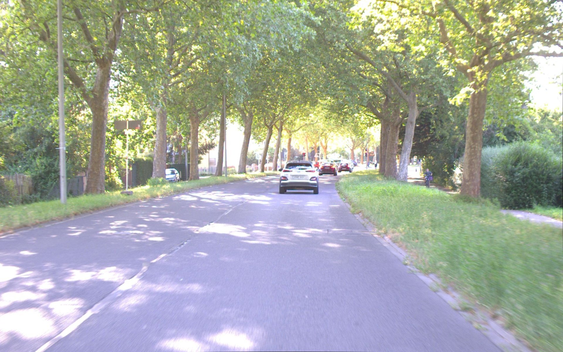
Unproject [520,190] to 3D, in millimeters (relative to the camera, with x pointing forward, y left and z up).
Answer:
(48681, -11668, -877)

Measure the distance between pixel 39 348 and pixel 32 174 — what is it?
45.3 metres

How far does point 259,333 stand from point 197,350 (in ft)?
2.88

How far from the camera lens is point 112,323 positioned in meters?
9.34

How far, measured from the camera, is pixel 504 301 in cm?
985

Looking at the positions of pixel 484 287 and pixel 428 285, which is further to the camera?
pixel 428 285

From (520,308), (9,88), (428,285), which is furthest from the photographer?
(9,88)

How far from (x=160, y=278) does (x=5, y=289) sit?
6.41 ft

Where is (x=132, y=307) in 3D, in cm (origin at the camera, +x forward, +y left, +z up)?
(1017, 148, -136)

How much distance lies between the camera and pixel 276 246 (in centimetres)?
1743

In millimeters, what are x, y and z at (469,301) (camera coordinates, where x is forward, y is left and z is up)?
(10329, -1949, -1323)

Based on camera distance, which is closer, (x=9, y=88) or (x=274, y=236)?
(x=274, y=236)

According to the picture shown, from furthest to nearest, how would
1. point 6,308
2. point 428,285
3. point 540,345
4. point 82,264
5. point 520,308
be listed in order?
point 82,264 → point 428,285 → point 6,308 → point 520,308 → point 540,345

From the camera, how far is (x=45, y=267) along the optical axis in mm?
13737

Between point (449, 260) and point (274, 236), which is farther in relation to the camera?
point (274, 236)

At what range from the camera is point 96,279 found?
40.9 ft

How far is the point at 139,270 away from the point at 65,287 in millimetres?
1854

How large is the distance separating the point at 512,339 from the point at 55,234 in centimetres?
1263

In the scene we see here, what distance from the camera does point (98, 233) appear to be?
785 inches

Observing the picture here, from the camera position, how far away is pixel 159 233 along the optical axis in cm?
2017

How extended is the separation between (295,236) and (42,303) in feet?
32.1

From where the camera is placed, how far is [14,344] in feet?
26.8

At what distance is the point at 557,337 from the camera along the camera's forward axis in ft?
25.4
